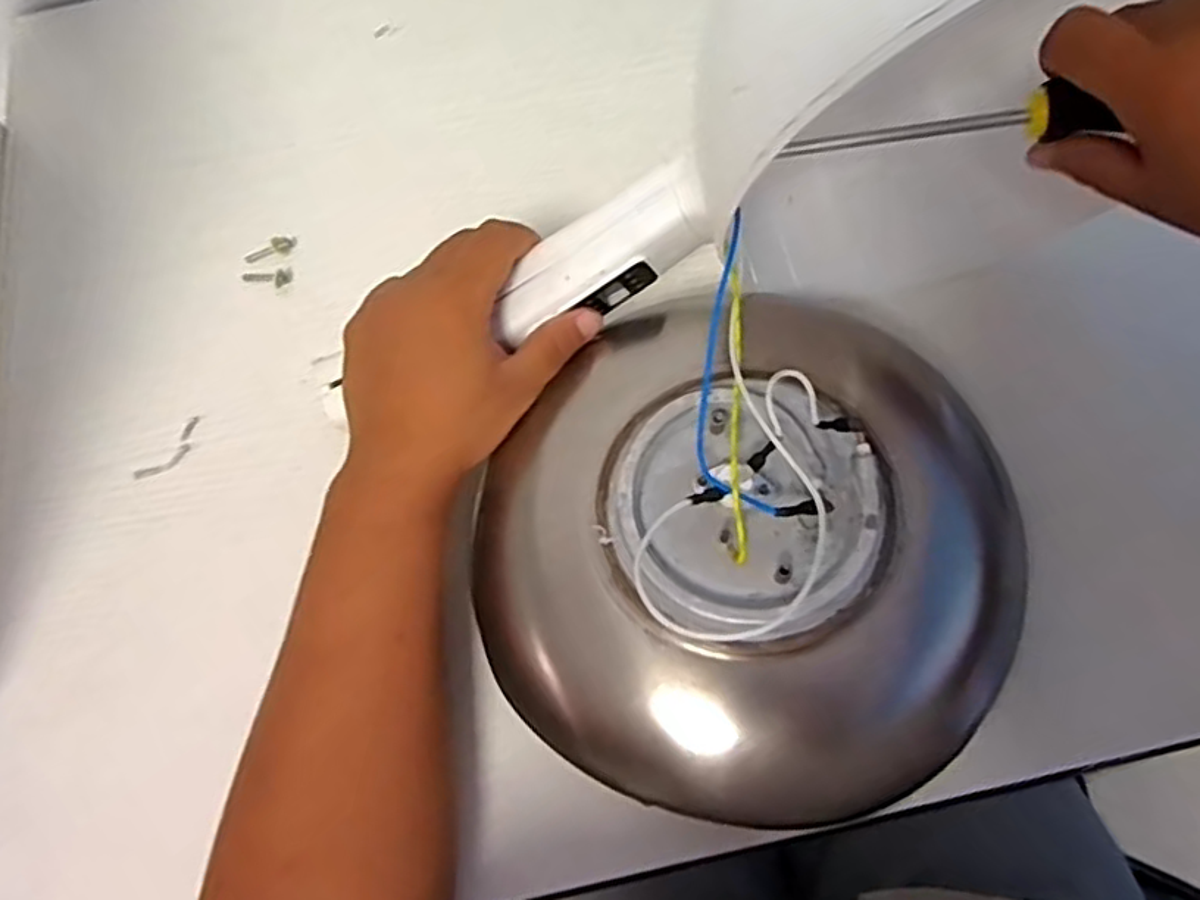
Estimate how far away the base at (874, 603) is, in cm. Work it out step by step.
Edge pixels: (474, 561), (1028, 561)
Actual span ~ 22.2 cm
Apparent span = 1028 - 474 = 554 px
Focal length ~ 840 px
Distance = focal length * actual span / apparent span = 840 * 22.2 / 554 = 33.7 cm
